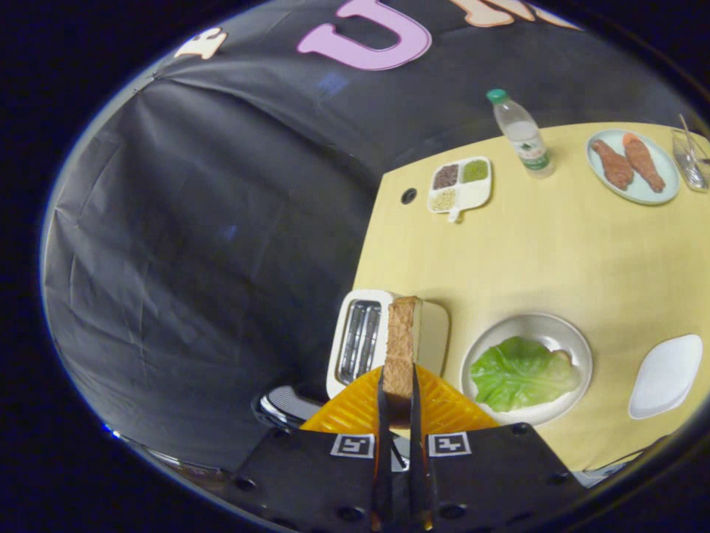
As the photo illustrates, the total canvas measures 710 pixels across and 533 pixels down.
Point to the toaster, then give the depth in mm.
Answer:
[355, 343], 363 mm

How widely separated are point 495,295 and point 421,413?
34.7 centimetres

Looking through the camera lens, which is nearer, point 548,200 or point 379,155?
point 548,200

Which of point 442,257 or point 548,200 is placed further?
point 442,257

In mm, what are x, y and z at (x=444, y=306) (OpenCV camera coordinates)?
(170, 87, 436)

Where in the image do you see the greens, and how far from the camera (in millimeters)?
(520, 371), 256 millimeters

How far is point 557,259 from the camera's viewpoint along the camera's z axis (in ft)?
0.940

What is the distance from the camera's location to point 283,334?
0.827 m

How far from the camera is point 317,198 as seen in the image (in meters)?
0.824

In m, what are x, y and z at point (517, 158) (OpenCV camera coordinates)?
(0.342, -0.287, 0.399)

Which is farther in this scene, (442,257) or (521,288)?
(442,257)

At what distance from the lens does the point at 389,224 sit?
0.673 m

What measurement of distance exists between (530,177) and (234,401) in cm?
121.1

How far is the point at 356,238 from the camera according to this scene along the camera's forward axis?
3.014 ft

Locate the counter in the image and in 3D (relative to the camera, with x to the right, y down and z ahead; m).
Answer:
(573, 252), at (0.336, -0.032, 0.265)

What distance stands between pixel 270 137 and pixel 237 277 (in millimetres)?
534

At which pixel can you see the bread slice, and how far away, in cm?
(403, 343), 12.3 cm

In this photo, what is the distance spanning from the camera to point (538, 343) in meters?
0.259

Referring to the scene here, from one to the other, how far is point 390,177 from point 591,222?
0.641m

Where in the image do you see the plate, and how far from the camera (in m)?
(577, 347), 0.208 m

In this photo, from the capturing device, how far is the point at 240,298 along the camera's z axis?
737mm

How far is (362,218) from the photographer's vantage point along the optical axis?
91.6 cm
